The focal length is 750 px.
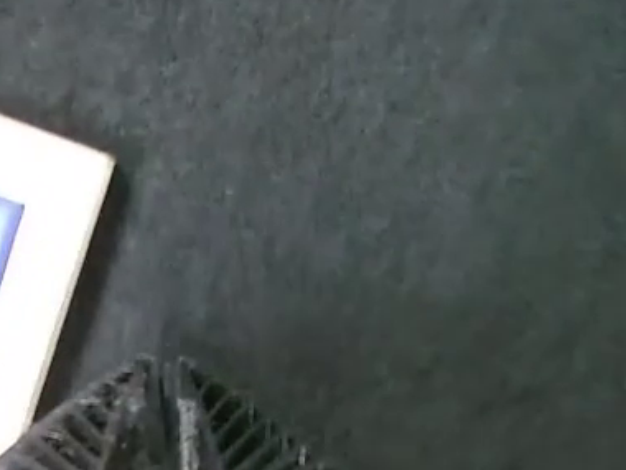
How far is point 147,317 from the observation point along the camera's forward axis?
0.12 metres

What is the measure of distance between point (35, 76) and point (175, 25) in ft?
0.08

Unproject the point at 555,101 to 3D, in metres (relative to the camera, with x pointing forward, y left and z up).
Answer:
(0.129, -0.039, 0.021)

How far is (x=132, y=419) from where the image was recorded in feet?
0.36

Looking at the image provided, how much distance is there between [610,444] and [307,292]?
0.196ft

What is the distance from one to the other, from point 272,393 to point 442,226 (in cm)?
4.0

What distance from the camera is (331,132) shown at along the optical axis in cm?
12.5

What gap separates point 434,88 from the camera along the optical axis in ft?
0.41

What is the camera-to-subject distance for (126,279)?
123 millimetres

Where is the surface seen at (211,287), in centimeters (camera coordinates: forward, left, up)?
(12.5, 1.7, -0.9)

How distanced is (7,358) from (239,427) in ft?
0.13

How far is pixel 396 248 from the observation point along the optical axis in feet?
0.42

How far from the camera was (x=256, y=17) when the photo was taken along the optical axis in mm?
122

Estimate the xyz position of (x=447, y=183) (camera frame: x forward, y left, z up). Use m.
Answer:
(0.128, -0.022, 0.008)

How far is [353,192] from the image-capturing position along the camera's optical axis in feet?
0.41

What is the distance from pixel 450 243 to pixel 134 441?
0.201ft

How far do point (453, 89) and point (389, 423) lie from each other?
57 millimetres

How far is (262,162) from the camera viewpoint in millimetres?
124
